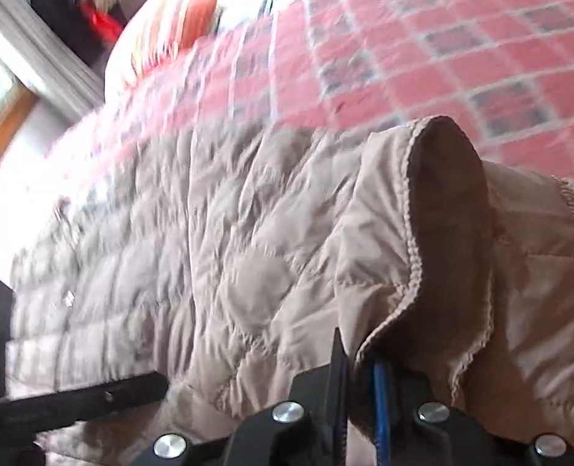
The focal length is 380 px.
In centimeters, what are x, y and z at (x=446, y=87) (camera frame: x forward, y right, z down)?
(23.7, 10.8, -10.5)

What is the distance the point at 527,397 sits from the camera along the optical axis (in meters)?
0.119

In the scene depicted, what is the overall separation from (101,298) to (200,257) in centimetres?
12.8

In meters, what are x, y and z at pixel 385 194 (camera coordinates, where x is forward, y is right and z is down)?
(0.127, 0.034, -0.013)

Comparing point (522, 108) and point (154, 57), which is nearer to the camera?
point (522, 108)

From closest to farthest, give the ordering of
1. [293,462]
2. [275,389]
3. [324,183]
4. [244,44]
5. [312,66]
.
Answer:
[293,462] → [275,389] → [324,183] → [312,66] → [244,44]

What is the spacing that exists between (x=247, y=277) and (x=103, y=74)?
233.7cm

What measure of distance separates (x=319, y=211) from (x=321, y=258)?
3.2 cm

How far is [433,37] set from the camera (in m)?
0.274

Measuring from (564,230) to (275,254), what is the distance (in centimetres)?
15.4

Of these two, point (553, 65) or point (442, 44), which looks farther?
point (442, 44)

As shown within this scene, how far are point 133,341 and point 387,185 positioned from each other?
0.221 meters

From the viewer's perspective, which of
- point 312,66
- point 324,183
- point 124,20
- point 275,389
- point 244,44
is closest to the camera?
point 275,389

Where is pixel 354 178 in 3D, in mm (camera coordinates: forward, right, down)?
(220, 39, -32)

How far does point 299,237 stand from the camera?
0.216 m

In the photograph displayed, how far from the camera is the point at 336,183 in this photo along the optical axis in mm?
224

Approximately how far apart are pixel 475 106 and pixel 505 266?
123 mm

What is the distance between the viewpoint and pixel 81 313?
321 millimetres

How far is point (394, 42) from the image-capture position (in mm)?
295

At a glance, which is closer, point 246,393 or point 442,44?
point 246,393

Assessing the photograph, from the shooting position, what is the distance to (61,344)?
1.050 ft

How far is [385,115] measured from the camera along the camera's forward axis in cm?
24.9

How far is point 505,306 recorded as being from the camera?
0.452 ft
